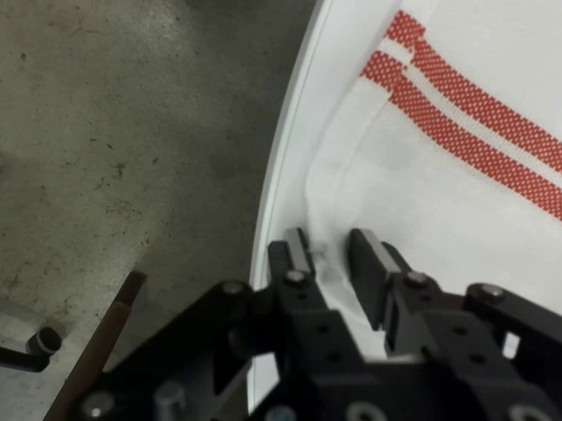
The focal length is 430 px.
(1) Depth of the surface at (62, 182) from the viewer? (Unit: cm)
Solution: Approximately 85.9 cm.
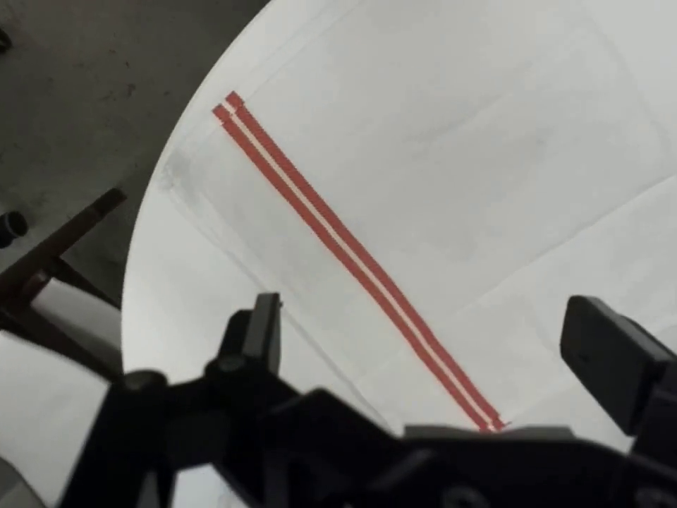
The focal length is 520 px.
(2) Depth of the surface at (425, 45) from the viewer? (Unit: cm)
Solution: Approximately 39.6 cm.
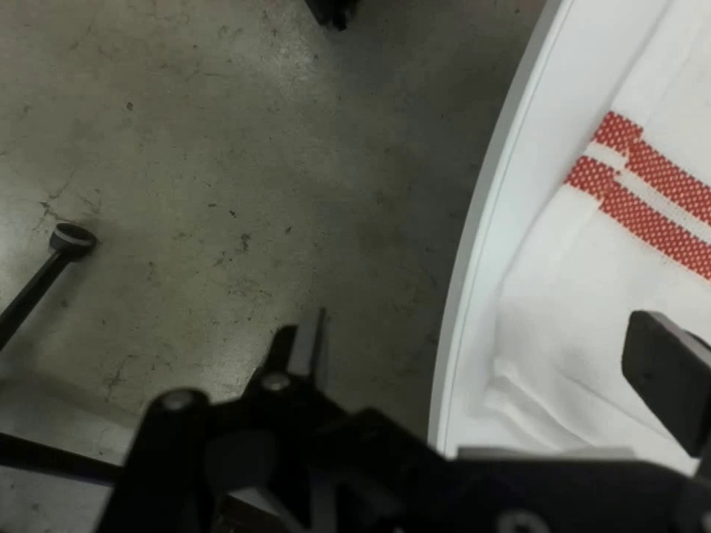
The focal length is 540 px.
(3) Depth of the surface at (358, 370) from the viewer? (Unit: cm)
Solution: Approximately 94.6 cm.
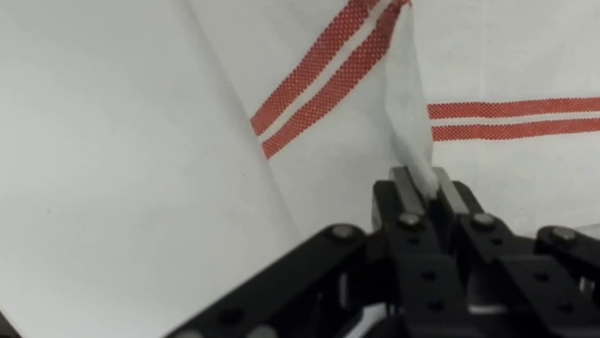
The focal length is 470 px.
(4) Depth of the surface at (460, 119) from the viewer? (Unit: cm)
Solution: Approximately 29.2 cm.
